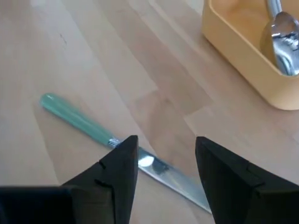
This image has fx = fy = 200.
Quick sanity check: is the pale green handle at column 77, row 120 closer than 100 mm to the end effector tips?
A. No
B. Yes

A

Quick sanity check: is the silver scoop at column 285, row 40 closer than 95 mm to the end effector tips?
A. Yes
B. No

B

